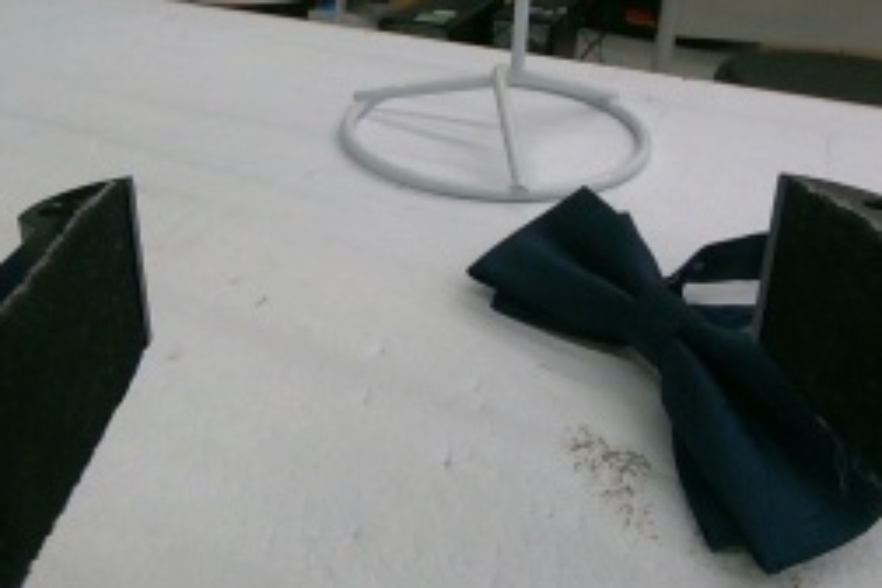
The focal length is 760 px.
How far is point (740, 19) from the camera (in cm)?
165.7
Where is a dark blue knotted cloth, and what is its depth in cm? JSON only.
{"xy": [785, 495], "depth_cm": 14.8}
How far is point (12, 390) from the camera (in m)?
0.068
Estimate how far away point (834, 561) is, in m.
0.151
